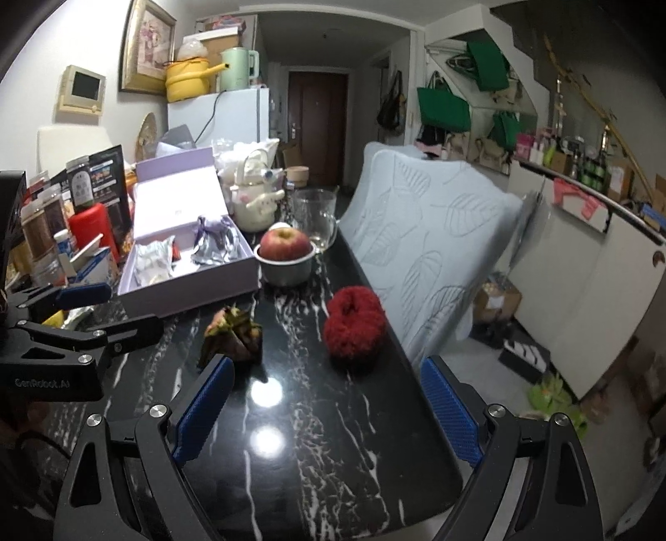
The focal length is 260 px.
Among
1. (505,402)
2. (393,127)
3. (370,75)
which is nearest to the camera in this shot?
(505,402)

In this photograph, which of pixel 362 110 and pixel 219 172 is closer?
pixel 219 172

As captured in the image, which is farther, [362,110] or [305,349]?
[362,110]

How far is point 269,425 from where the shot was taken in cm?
21.4

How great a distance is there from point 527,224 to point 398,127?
4.572 ft

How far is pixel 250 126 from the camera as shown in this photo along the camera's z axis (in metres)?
0.998

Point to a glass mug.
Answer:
(316, 216)

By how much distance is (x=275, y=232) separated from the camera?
37.7cm

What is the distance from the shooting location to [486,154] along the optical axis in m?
1.801

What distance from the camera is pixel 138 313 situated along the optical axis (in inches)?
11.81

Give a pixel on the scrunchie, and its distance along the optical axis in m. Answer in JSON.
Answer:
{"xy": [354, 328], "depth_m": 0.272}

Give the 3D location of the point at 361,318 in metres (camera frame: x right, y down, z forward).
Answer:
(0.038, 0.039, 0.282)

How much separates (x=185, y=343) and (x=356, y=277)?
11.32 inches

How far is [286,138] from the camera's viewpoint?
3.447 metres

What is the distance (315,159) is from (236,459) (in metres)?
4.095

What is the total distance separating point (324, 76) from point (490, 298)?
375.7 centimetres

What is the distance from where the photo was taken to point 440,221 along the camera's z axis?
1.397ft

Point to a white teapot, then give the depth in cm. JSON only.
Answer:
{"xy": [253, 199], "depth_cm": 51.4}

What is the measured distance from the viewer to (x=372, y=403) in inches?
9.40

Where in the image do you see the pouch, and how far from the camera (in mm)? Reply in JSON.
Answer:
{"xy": [232, 334], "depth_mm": 242}

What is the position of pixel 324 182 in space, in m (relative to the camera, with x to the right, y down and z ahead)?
(-0.053, -1.647, 3.922)
